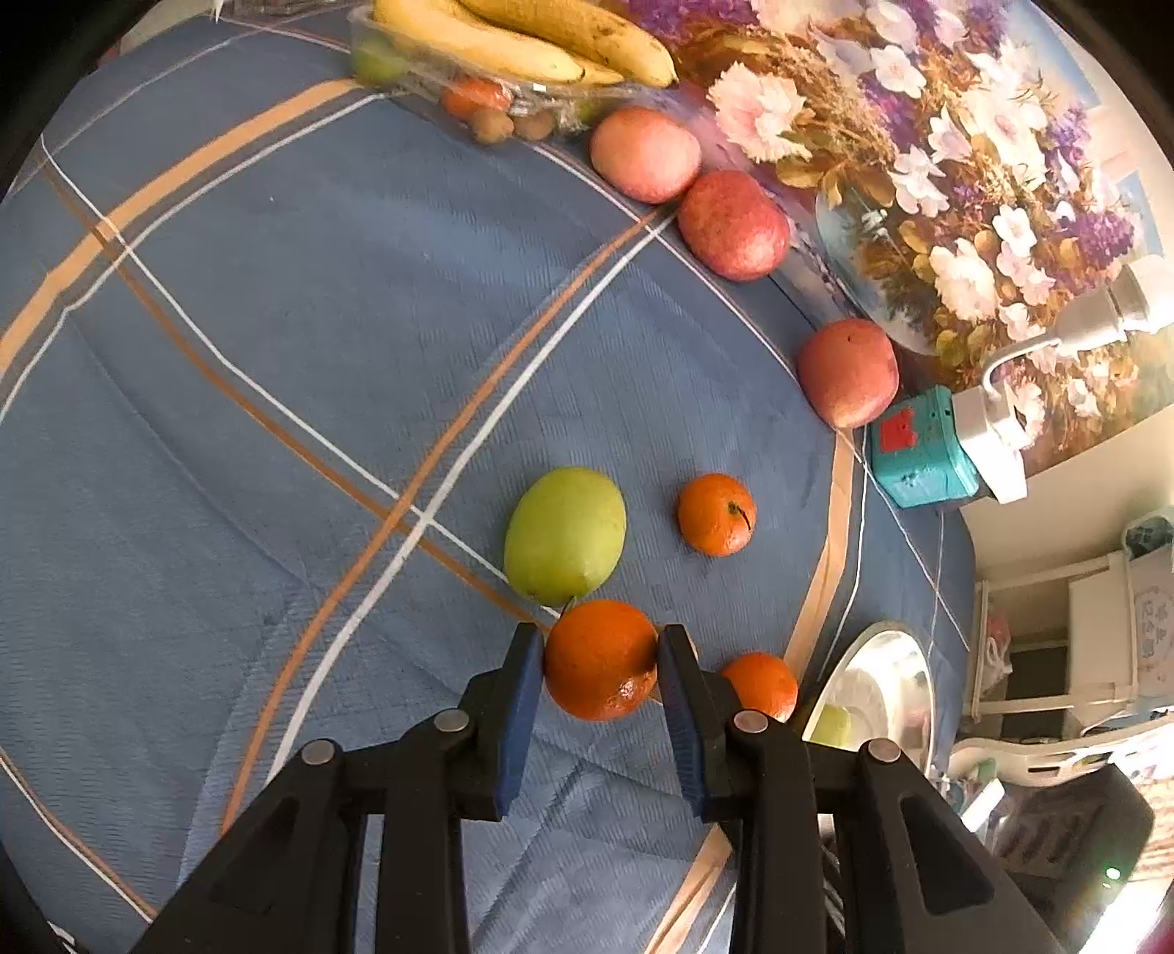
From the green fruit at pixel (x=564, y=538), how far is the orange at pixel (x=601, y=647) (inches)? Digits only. 1.7
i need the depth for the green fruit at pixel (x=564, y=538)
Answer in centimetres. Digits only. 14.2
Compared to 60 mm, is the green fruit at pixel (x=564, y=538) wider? No
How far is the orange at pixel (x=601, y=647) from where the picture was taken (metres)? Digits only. 0.111
